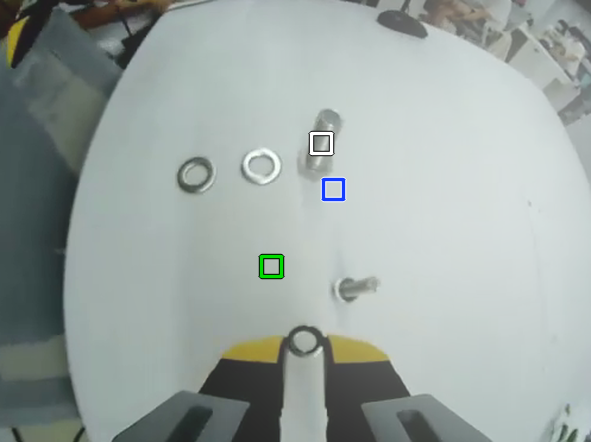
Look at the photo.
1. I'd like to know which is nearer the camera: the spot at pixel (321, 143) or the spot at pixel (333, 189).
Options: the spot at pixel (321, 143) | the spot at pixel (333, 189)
the spot at pixel (321, 143)
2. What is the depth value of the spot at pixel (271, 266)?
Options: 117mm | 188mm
188mm
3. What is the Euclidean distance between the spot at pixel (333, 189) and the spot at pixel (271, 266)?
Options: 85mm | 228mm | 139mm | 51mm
85mm
